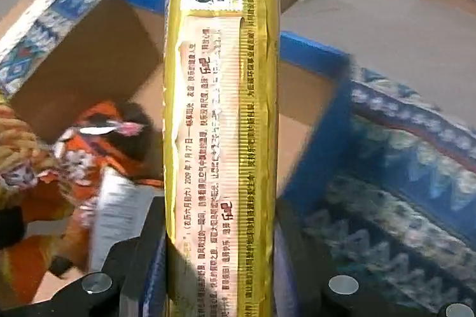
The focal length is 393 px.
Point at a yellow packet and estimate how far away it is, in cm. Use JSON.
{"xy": [220, 146], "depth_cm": 9.7}
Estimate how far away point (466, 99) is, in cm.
66.9
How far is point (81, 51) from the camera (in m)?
0.317
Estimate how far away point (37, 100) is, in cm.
30.3
